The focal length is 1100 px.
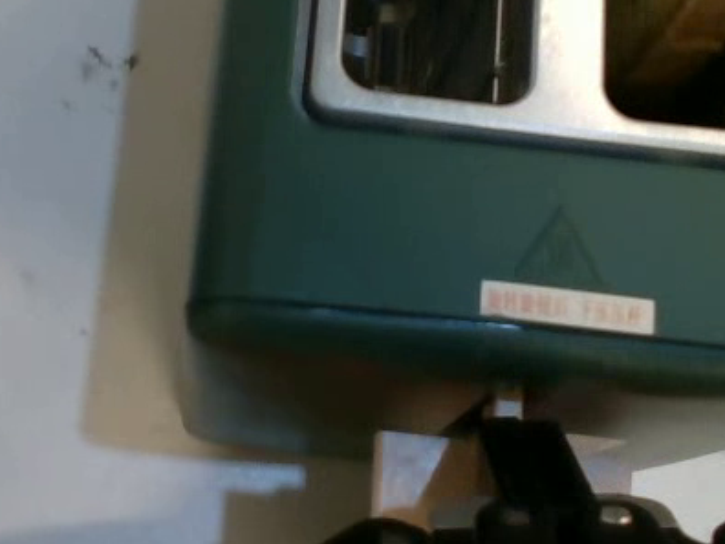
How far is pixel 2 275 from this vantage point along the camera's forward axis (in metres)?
0.337

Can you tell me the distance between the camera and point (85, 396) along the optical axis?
0.330 meters

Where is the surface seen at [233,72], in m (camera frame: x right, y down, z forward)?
(-0.022, -0.035, 0.191)

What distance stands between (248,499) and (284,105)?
172mm

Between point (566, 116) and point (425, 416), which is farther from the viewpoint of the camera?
point (425, 416)

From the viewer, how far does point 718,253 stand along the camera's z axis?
0.193 meters

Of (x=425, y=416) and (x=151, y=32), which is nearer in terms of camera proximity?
(x=425, y=416)

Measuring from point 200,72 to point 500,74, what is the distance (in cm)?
17.4

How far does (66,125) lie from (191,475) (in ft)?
0.390

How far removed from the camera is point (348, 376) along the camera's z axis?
0.197 m

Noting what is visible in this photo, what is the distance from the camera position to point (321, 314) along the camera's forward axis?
181 mm

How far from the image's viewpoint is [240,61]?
19.1 cm

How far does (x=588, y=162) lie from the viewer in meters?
0.193

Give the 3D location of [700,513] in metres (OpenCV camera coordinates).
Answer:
(0.104, 0.075, 0.347)

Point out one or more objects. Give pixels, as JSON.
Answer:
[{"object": "pale lever", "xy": [407, 473]}]

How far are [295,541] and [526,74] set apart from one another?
0.590 ft

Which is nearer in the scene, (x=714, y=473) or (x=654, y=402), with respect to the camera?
(x=654, y=402)

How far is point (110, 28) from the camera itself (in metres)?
0.364
